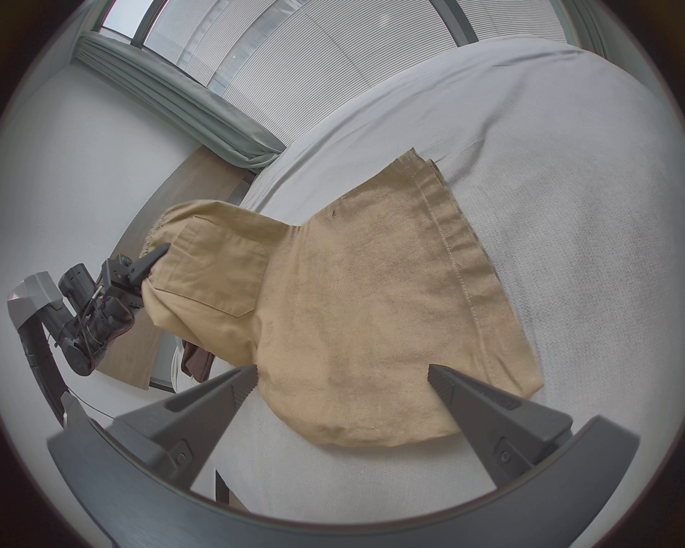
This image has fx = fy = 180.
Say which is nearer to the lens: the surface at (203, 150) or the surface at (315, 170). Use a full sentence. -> Out of the surface at (203, 150) and the surface at (315, 170), closest to the camera is the surface at (315, 170).
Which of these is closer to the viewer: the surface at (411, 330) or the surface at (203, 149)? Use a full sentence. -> Of the surface at (411, 330) and the surface at (203, 149), the lower depth value goes to the surface at (411, 330).
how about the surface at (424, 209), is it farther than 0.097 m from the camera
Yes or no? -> yes
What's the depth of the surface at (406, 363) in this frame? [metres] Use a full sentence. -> Measured from the camera, the surface at (406, 363) is 0.115 m away.
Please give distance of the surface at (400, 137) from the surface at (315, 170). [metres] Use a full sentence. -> distance from the surface at (400, 137) to the surface at (315, 170) is roughly 0.233 m
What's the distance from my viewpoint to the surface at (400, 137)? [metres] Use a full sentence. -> Relative to the camera, the surface at (400, 137) sits at a depth of 0.252 m.
